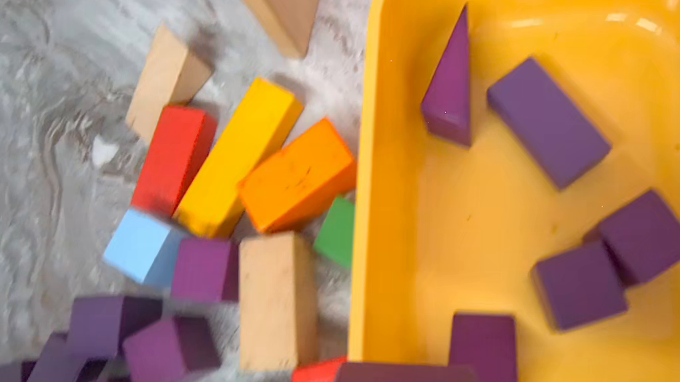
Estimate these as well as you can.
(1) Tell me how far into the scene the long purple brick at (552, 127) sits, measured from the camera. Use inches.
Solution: ~8.6 in.
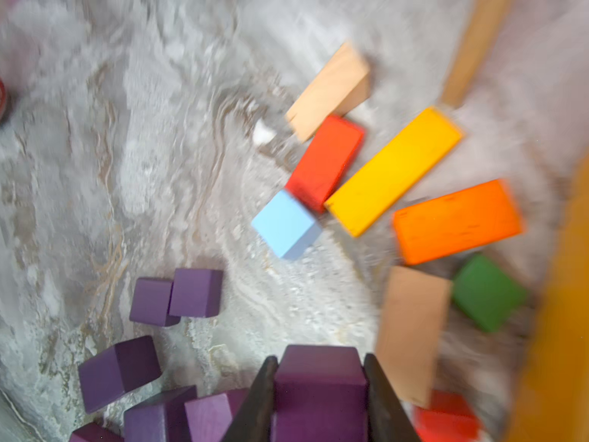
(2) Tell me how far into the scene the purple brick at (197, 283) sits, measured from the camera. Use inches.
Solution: ~7.0 in.
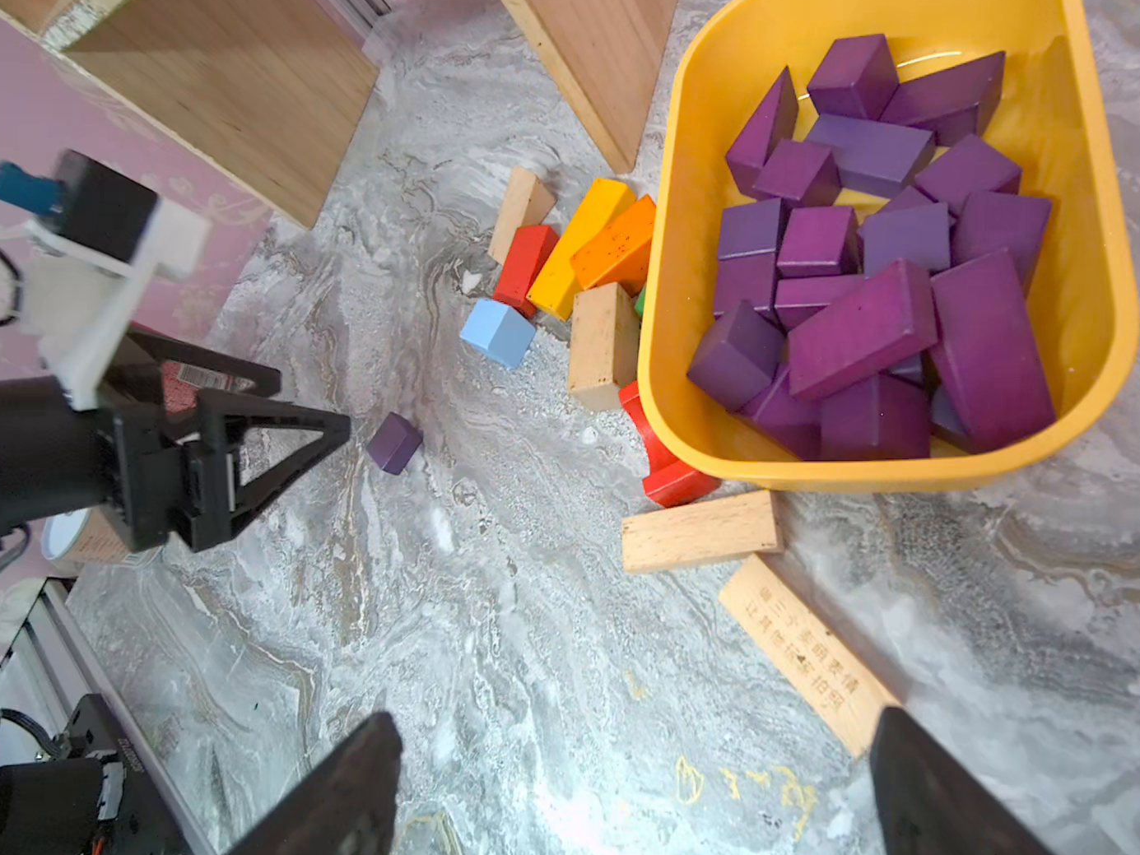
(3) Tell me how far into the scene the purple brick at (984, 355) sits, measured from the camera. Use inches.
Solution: ~7.9 in.
